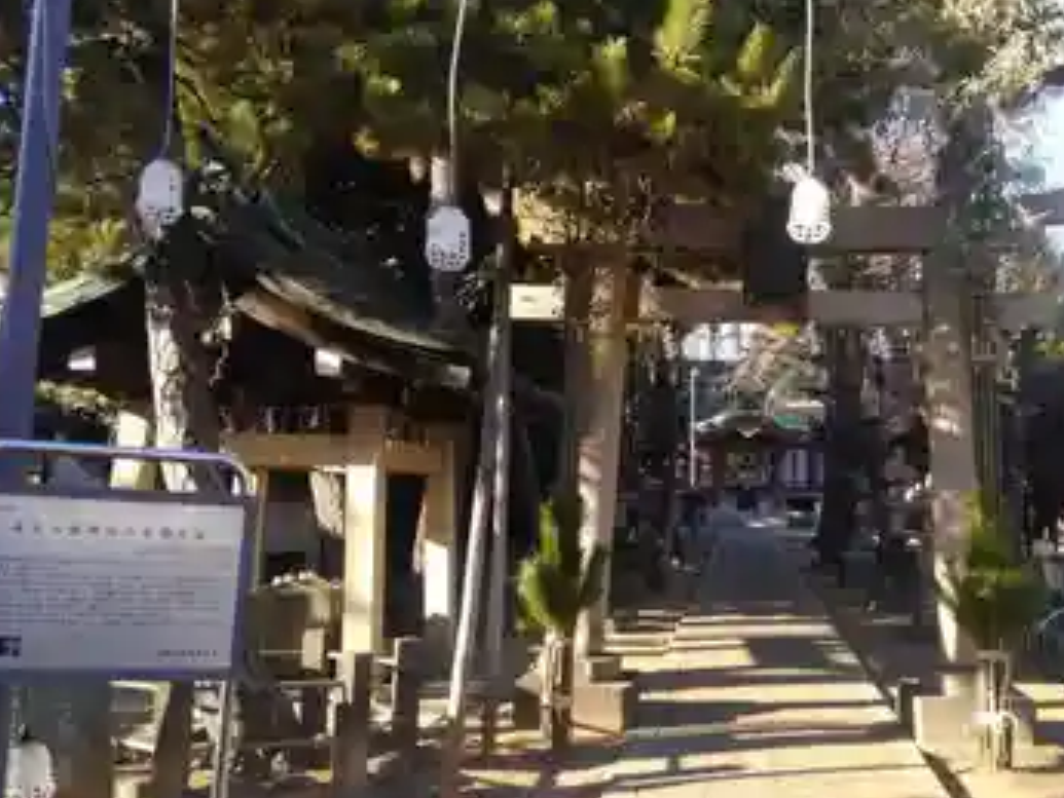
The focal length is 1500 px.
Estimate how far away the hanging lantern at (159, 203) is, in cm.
690.2
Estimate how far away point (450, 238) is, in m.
7.91
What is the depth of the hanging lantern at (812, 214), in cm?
807.0
